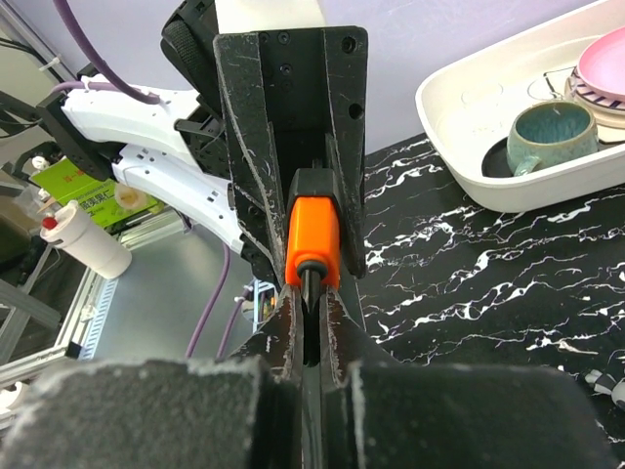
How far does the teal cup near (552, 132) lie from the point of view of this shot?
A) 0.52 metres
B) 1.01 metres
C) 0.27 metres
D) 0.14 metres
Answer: A) 0.52 metres
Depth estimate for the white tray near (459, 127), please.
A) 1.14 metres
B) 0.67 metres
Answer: B) 0.67 metres
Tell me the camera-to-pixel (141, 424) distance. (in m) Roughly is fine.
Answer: 0.03 metres.
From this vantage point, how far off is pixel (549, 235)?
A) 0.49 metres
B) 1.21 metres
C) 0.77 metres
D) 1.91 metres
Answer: A) 0.49 metres
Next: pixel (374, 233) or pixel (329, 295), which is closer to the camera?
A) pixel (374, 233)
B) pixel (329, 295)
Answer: B) pixel (329, 295)
